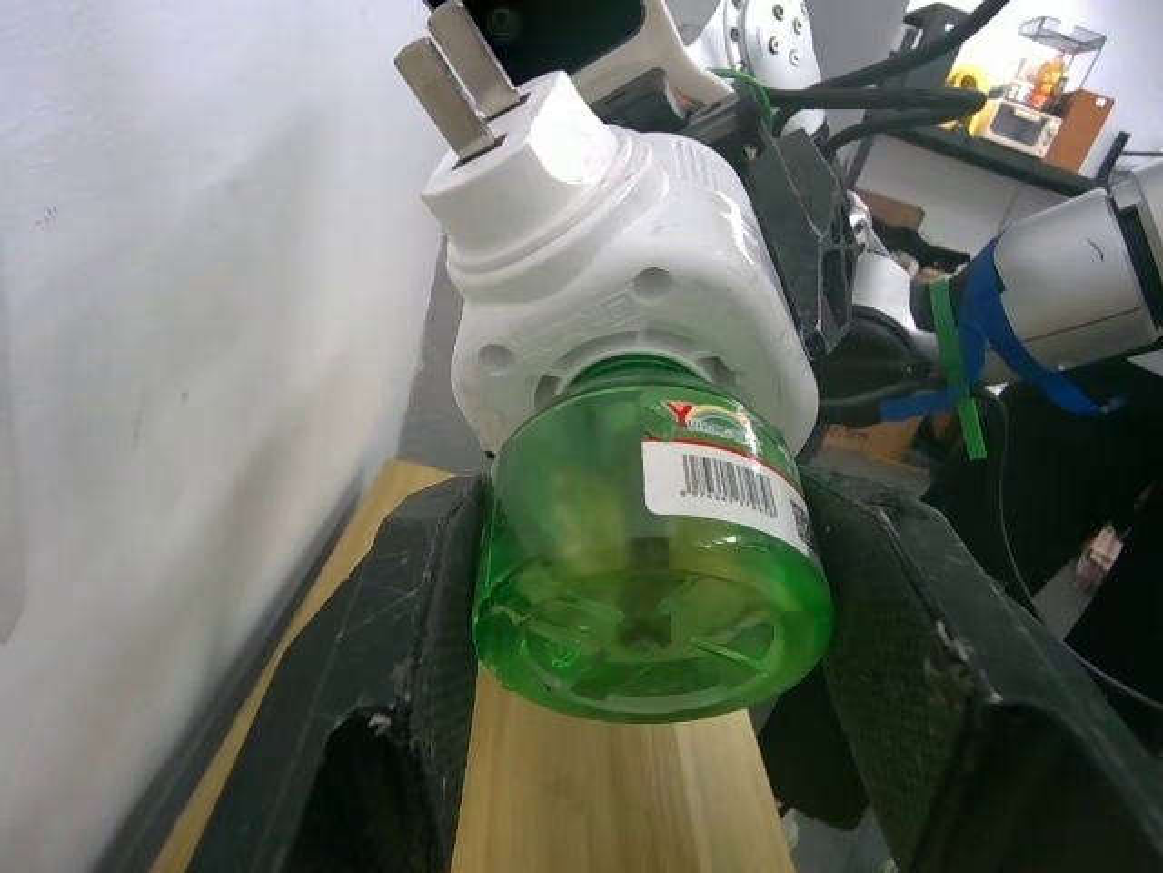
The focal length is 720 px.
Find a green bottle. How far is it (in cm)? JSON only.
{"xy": [651, 590], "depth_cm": 7.4}
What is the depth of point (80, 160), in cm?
22.6
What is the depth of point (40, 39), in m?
0.201
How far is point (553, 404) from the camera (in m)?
0.091
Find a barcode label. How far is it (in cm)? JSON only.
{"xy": [693, 481], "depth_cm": 7.5}
